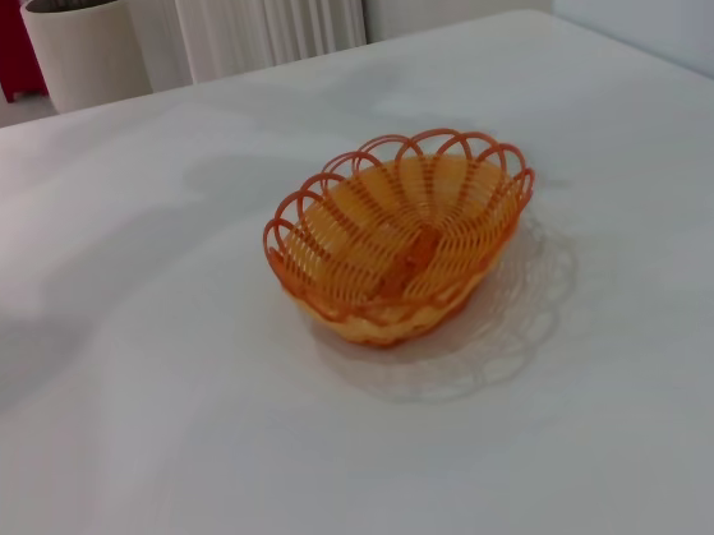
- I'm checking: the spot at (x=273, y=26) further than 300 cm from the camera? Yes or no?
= No.
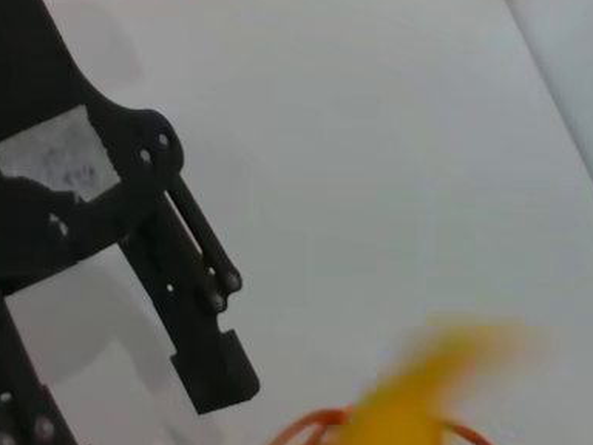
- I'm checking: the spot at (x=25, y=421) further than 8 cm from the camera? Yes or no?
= Yes.
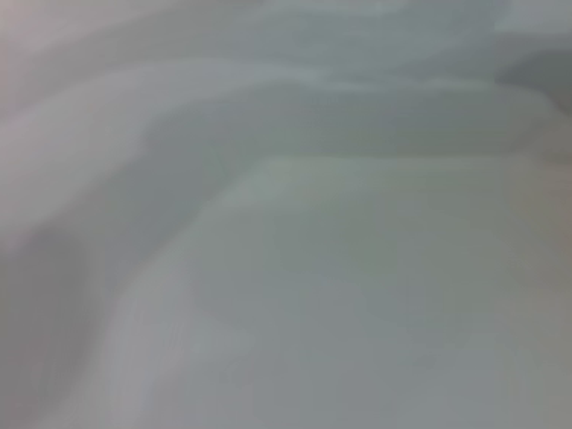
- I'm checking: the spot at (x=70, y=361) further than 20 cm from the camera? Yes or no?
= Yes.
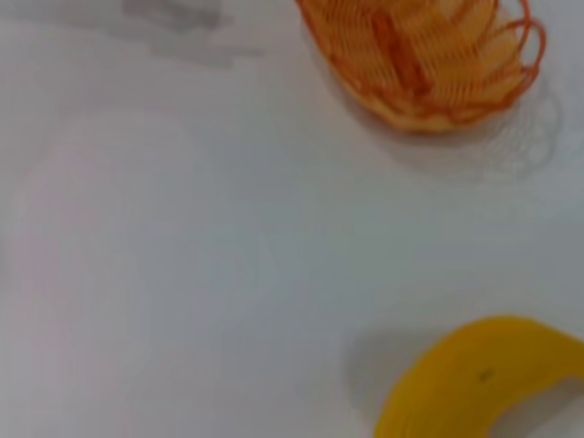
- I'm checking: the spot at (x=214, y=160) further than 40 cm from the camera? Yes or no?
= No.
